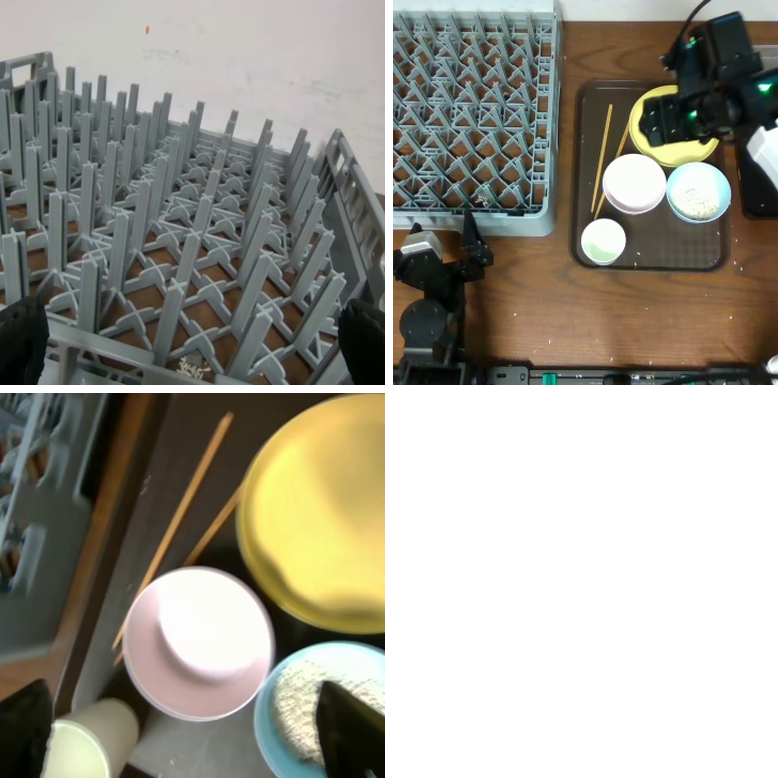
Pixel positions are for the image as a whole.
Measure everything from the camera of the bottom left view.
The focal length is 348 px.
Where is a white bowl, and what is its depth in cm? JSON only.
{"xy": [199, 640], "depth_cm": 31.8}
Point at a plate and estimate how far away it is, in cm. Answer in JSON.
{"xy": [370, 506], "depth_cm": 28.0}
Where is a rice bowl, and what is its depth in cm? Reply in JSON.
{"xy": [298, 705], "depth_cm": 28.2}
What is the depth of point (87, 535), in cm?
34.9
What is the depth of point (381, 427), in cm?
27.2
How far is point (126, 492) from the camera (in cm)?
33.6
